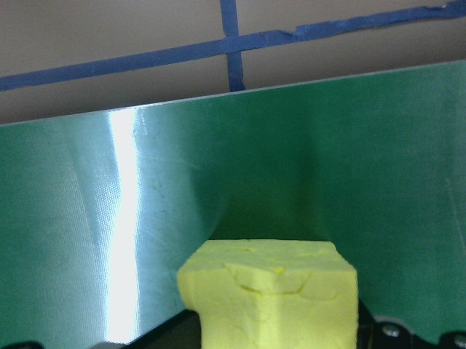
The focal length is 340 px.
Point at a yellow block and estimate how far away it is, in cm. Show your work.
Position in the image: (269, 295)
Edge pixels: (180, 294), (357, 294)
Size in the image = 357 − 180 = 177 px
True size ≈ 6.4 cm
Depth = focal length × true size / size in the image = 340 × 6.4 / 177 = 12.3 cm
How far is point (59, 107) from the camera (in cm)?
24.2
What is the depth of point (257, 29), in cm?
21.9
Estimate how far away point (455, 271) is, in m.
0.157
